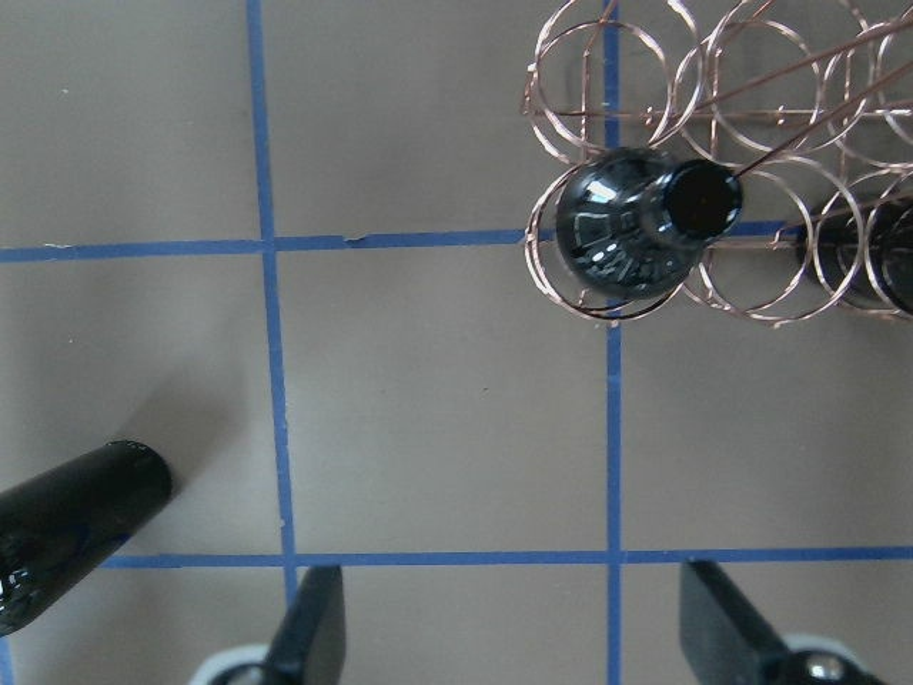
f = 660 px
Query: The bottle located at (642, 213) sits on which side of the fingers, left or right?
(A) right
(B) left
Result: A
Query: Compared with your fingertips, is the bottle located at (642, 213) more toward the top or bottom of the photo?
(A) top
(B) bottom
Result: A
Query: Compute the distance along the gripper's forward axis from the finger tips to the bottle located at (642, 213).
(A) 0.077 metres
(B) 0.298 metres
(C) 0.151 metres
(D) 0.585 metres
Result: A
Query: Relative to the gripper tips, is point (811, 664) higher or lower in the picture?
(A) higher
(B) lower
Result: B
